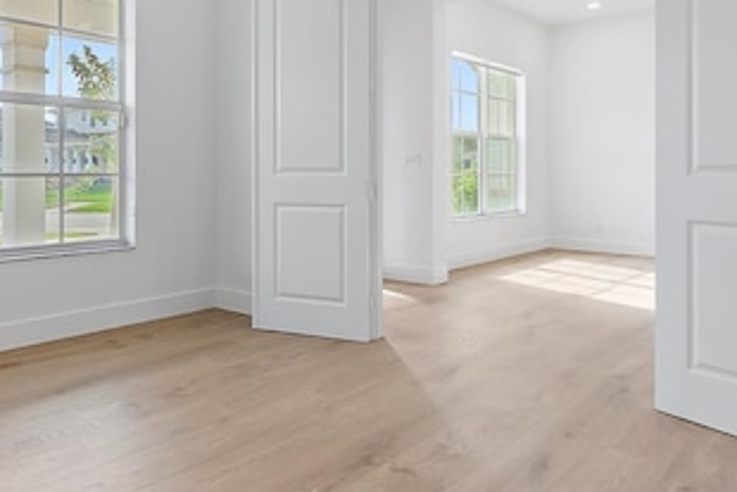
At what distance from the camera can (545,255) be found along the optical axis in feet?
26.2

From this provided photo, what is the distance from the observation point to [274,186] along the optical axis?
4.06 meters

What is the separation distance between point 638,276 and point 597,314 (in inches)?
78.5

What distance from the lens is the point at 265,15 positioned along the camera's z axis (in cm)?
398

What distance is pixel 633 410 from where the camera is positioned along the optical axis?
9.47 feet

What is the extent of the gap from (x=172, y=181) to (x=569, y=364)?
9.05ft

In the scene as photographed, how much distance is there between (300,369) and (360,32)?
1954 mm

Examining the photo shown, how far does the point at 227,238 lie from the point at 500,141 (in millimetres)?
4345

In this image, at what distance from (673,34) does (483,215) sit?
4795mm

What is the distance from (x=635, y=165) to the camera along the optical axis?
26.4 feet

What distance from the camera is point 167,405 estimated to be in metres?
2.78

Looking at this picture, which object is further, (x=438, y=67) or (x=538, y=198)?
(x=538, y=198)

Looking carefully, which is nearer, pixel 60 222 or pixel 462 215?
pixel 60 222

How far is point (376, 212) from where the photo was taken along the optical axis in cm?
388

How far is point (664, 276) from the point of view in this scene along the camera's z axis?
2.79 meters

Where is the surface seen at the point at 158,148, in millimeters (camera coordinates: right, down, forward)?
(-1454, -676, 4271)

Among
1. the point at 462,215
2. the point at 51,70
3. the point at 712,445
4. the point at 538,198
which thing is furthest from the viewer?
the point at 538,198

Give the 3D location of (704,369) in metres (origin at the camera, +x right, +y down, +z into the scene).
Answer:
(1.29, 0.47, 2.71)

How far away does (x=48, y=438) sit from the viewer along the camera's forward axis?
7.85ft

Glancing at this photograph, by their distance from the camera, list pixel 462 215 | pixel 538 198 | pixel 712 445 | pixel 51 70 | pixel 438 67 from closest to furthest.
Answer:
pixel 712 445, pixel 51 70, pixel 438 67, pixel 462 215, pixel 538 198

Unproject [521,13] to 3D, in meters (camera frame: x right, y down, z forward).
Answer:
(1.81, -2.82, 7.74)

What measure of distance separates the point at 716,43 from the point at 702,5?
0.54 feet
